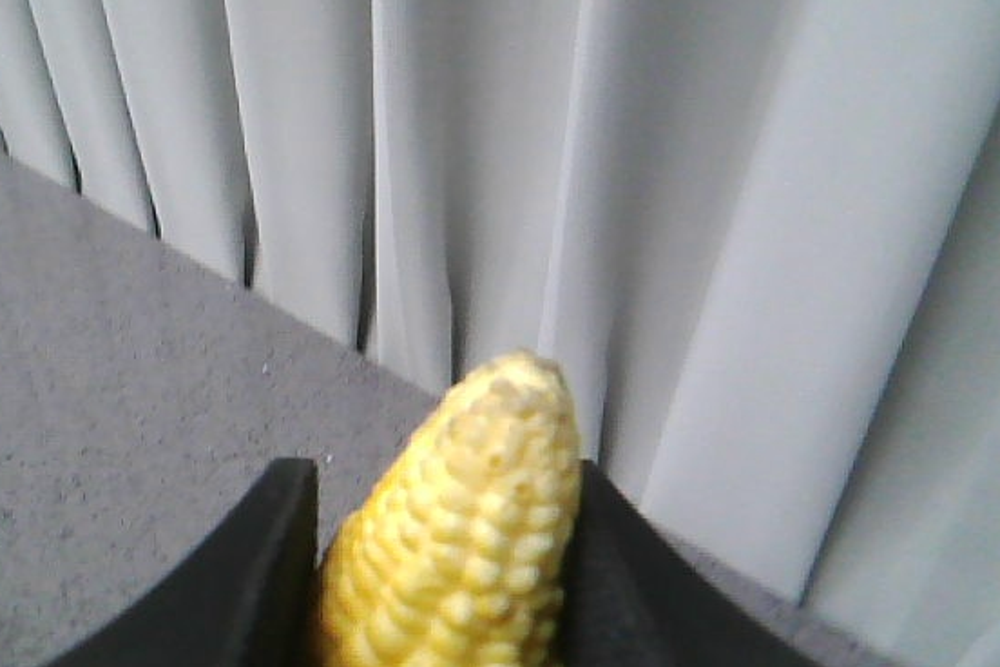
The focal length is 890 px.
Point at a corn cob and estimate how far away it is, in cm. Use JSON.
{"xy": [433, 666], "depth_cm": 9.4}
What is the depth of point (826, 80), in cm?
36.2
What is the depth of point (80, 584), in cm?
50.4
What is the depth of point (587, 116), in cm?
41.5
